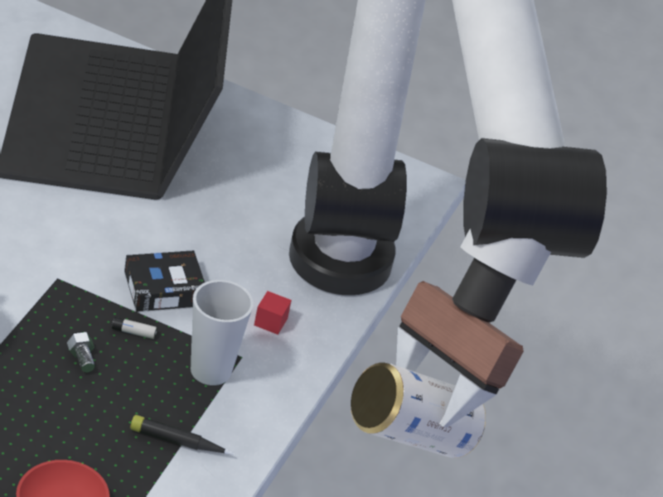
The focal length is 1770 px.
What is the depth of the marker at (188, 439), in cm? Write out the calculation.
Physical span ≈ 11.6 cm
Endpoints: (131, 421), (233, 453)
Span in the image = √((233 − 131)² + (453 − 421)²) = 107 px
Depth = focal length × physical span ÷ span in the image = 1770 × 11.6 ÷ 107 = 191.9 cm
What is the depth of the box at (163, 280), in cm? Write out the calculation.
Physical span ≈ 8.9 cm
Endpoints: (127, 283), (203, 278)
Span in the image = √((203 − 127)² + (283 − 278)²) = 76 px
Depth = focal length × physical span ÷ span in the image = 1770 × 8.9 ÷ 76 = 207.3 cm
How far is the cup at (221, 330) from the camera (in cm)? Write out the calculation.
Physical span ≈ 12.1 cm
Endpoints: (219, 383), (224, 280)
Span in the image = √((224 − 219)² + (383 − 280)²) = 103 px
Depth = focal length × physical span ÷ span in the image = 1770 × 12.1 ÷ 103 = 207.9 cm
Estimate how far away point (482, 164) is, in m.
1.589
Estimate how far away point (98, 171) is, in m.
2.243
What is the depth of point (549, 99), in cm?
163.1
